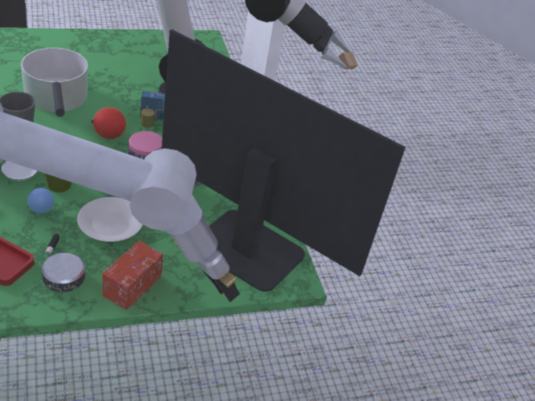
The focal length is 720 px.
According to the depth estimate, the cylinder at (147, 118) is 190 cm from the camera.
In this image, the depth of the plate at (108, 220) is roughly 164 cm.
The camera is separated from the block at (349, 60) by 177 cm.
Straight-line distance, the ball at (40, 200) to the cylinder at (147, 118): 43 cm.
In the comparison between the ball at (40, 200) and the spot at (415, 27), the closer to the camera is the ball at (40, 200).
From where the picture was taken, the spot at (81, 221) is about 160 cm away.
